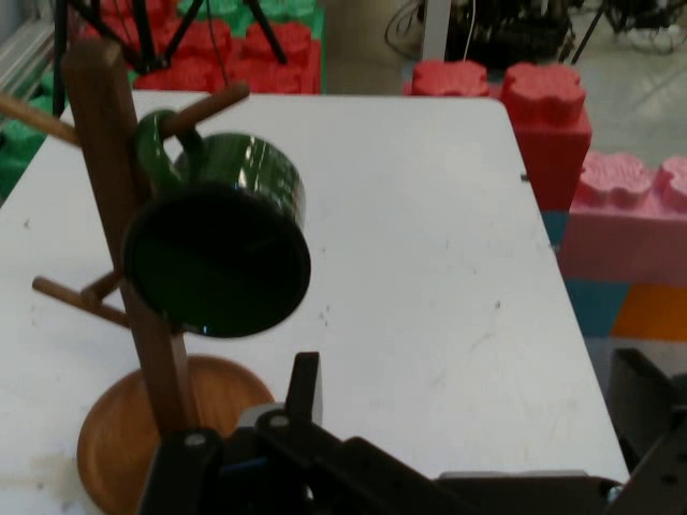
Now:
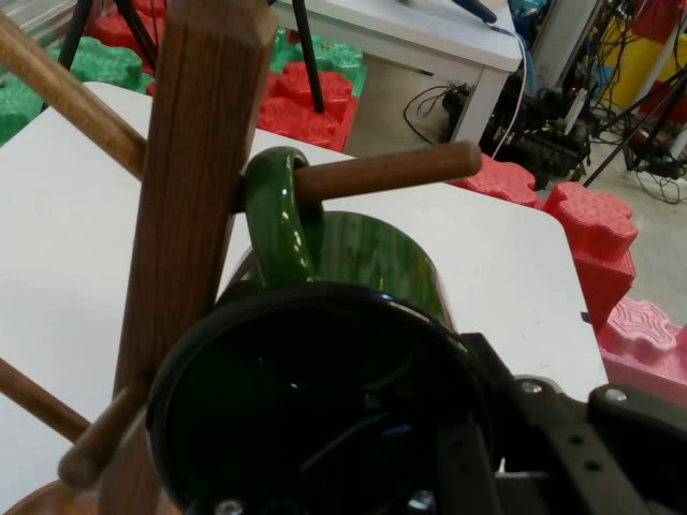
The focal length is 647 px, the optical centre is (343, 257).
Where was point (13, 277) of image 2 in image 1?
[64, 255]
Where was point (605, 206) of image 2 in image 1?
[553, 78]
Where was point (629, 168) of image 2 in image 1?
[617, 30]
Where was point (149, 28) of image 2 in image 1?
[119, 29]
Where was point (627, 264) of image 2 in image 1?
[583, 125]
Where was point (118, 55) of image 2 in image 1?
hidden
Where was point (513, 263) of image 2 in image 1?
[460, 150]
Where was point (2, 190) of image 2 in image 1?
[38, 195]
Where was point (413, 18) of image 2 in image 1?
out of view
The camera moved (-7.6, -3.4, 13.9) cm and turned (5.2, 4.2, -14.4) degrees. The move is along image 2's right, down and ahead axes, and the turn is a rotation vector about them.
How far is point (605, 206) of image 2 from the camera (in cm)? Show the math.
Same point in image 1: (553, 78)
Lens distortion: small
Without the rotation = (553, 78) rotated by (-5.2, -4.2, 14.4) degrees = (528, 192)
Parallax in x = 528 − 605 = -77 px
Pixels from centre = 528 − 343 = 185 px
Depth = (focal length × move right − pixels from centre × move ahead) / parallax = (647 × (-7.6) − 185 × 13.9) / (-77) = (-4917.2 − 2571.5) / (-77) = -7488.7 / (-77) = 97.3 cm
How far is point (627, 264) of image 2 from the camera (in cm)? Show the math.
Same point in image 1: (583, 125)
Lens distortion: small
Without the rotation = (583, 125) rotated by (-5.2, -4.2, 14.4) degrees = (546, 243)
Parallax in x = 546 − 627 = -81 px
Pixels from centre = 546 − 343 = 203 px
Depth = (focal length × move right − pixels from centre × move ahead) / parallax = (647 × (-7.6) − 203 × 13.9) / (-81) = (-4917.2 − 2821.7) / (-81) = -7738.9 / (-81) = 95.5 cm
